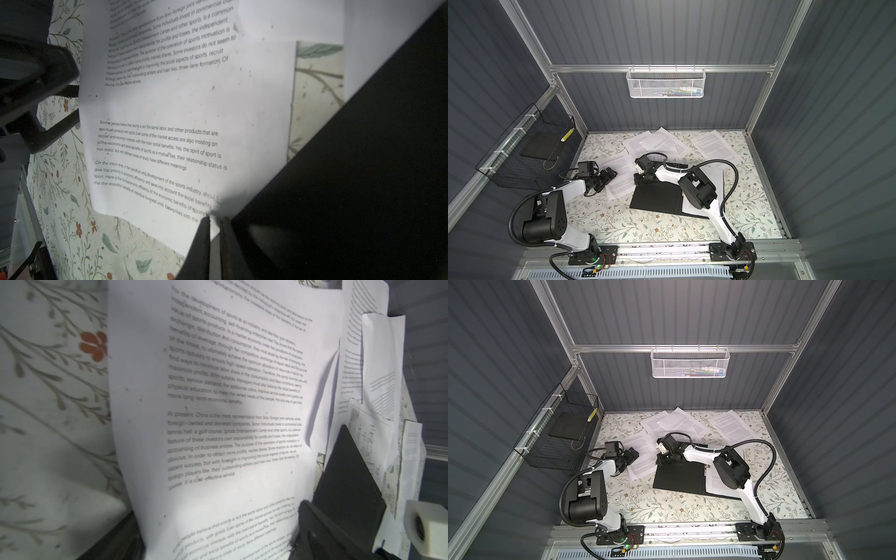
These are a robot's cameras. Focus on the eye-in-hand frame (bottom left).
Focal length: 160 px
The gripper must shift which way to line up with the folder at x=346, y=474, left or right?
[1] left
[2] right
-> 2
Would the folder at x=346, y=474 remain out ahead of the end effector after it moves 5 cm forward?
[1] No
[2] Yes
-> 2
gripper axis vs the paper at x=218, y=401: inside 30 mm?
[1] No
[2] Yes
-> 1
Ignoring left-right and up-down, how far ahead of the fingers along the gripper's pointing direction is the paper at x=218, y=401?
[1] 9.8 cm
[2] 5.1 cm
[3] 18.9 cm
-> 2
